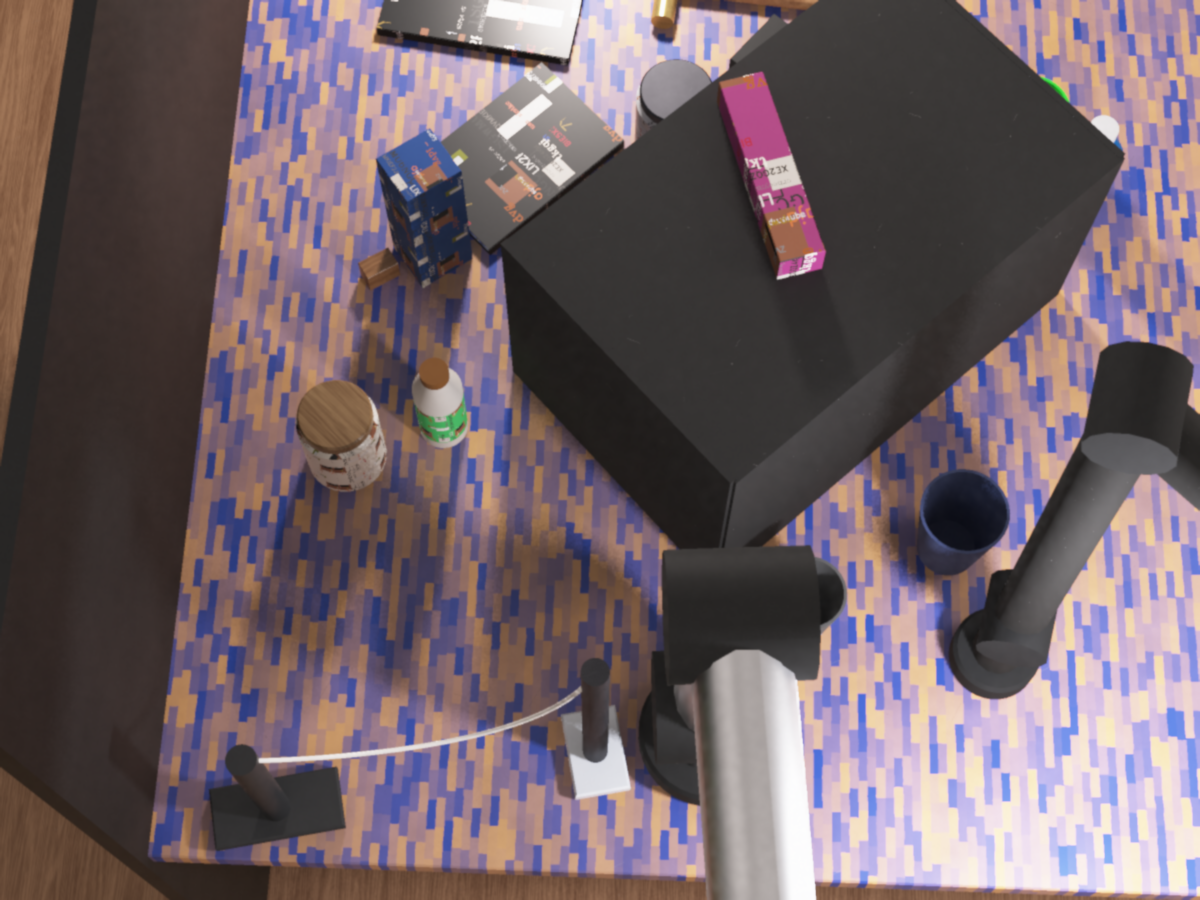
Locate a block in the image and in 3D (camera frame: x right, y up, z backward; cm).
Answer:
(379, 268), at (-23.9, 19.7, -216.3)

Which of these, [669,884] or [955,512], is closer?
[955,512]

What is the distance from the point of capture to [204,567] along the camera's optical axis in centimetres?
206.8

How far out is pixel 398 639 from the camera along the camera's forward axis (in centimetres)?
204.0

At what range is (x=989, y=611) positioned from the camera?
1.889 m

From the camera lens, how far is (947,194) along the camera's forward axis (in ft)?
6.213

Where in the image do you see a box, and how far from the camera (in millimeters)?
[770,176], 1859 millimeters

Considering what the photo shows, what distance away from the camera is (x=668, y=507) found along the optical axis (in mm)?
2004

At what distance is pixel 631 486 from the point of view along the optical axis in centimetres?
206.6

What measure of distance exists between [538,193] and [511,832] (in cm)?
70.8

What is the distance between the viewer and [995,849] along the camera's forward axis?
1.963 m

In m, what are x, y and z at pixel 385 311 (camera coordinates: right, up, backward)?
(-0.234, 0.151, -2.176)

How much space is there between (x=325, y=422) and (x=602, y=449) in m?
0.287

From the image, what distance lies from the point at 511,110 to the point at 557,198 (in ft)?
0.395

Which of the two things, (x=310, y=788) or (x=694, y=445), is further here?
(x=310, y=788)

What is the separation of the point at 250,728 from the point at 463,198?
58.4cm

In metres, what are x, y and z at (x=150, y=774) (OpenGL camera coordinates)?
(-0.442, -0.319, -1.958)

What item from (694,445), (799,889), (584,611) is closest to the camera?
(799,889)

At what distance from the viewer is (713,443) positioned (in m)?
1.800
